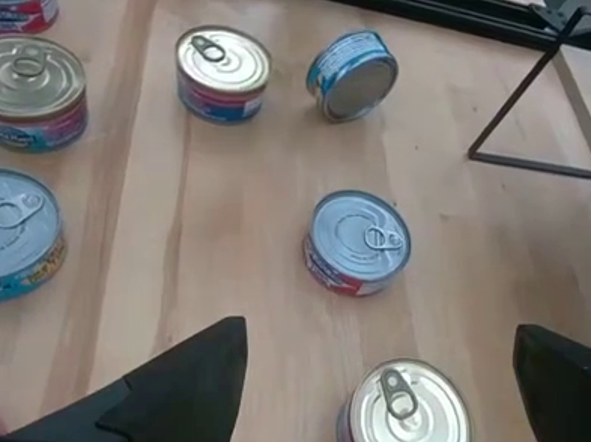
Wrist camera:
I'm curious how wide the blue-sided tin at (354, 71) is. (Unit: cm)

7.8 centimeters

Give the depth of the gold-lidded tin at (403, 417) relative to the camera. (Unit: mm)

314 millimeters

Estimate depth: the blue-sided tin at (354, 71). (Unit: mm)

427 millimeters

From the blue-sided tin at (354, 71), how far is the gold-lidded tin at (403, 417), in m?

0.292 meters

